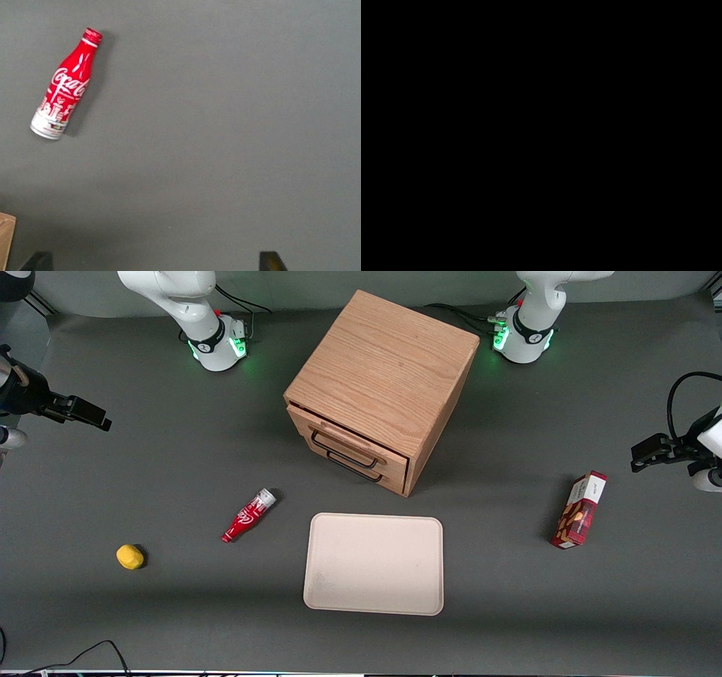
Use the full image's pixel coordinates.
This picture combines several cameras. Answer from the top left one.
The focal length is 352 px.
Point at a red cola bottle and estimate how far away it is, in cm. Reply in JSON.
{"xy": [66, 87], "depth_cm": 57.2}
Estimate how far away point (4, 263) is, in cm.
67.4
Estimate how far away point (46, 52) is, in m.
0.587
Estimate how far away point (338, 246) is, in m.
0.696
